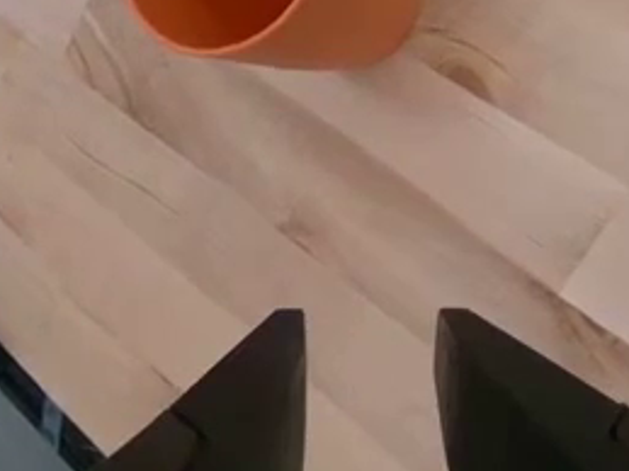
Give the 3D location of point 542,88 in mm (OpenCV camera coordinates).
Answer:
(85, -55, 290)

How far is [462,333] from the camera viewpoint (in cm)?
9.8

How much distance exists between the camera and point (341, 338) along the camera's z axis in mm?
332

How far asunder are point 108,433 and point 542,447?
35.5 centimetres

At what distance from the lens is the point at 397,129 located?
12.52 inches

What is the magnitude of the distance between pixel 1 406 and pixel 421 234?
0.258 m

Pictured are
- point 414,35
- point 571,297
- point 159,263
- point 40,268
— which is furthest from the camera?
point 40,268

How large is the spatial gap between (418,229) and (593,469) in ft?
0.827

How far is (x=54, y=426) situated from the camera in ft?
1.352

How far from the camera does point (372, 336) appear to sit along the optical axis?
32.5 cm

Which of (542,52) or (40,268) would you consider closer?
(542,52)

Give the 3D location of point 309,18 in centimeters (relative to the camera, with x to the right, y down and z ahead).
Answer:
(-0.2, -6.5, 23.2)

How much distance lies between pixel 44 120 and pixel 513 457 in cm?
37.7

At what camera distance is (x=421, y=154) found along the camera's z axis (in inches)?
12.33

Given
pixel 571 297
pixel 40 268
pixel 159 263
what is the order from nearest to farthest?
pixel 571 297
pixel 159 263
pixel 40 268

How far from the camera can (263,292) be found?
0.349 m

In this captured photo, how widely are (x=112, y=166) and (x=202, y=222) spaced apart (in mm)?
61

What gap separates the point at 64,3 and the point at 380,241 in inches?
8.44

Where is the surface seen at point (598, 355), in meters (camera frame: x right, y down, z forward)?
(0.102, 0.043, 0.285)

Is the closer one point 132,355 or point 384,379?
point 384,379

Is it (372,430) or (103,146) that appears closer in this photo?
(372,430)

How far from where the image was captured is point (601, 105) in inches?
11.07

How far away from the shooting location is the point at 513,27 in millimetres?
295
